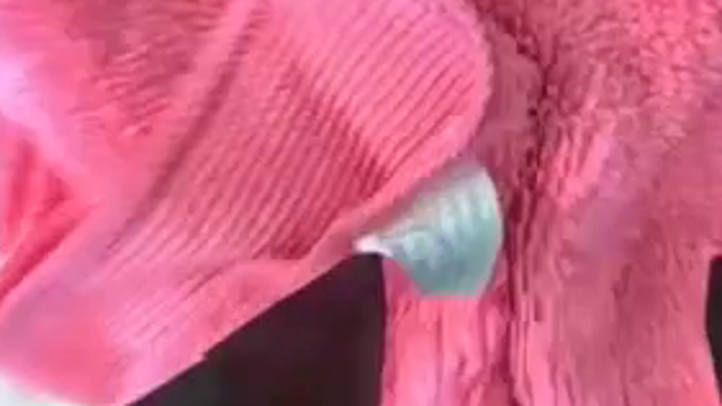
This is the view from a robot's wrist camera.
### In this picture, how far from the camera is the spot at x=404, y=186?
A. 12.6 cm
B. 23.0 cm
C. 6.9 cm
A. 12.6 cm

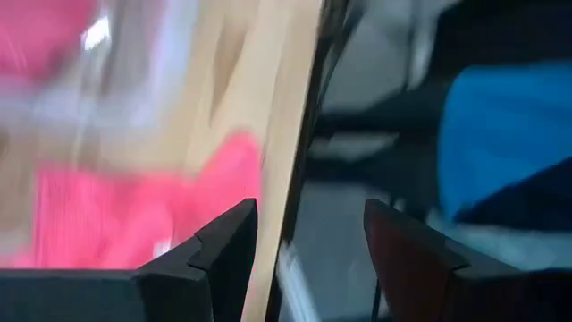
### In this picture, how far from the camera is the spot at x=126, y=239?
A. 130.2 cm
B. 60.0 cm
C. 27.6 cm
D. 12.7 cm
C. 27.6 cm

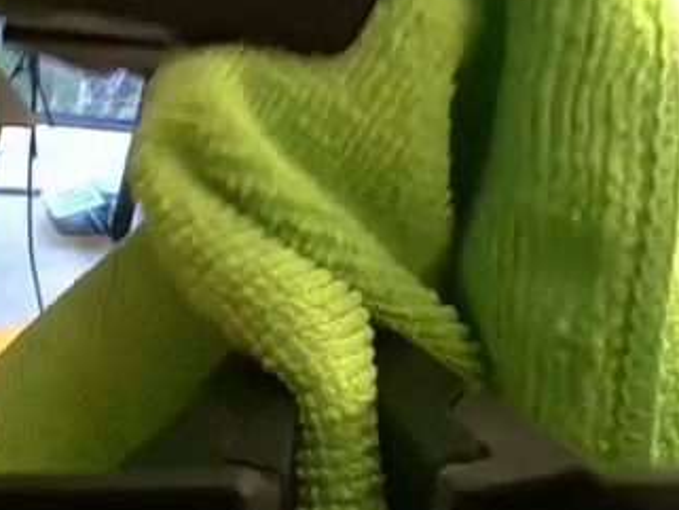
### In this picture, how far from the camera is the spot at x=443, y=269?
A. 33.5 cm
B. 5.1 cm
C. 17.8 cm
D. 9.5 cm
D. 9.5 cm

